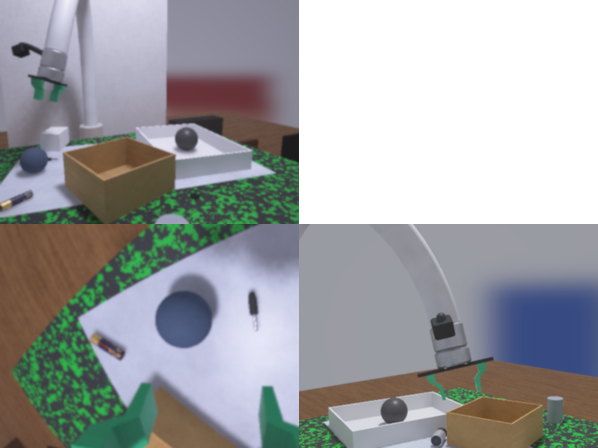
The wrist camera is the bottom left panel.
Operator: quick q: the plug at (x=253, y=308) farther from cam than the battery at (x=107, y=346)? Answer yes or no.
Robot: No
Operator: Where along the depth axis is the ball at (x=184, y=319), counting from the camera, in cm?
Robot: ~23.1 cm
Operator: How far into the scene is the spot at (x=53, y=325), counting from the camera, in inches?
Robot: ~15.6 in
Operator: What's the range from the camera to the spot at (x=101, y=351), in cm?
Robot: ~36.4 cm
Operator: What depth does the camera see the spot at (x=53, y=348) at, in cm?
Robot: ~41.3 cm
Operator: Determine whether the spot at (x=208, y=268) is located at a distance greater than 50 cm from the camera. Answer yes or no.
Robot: No
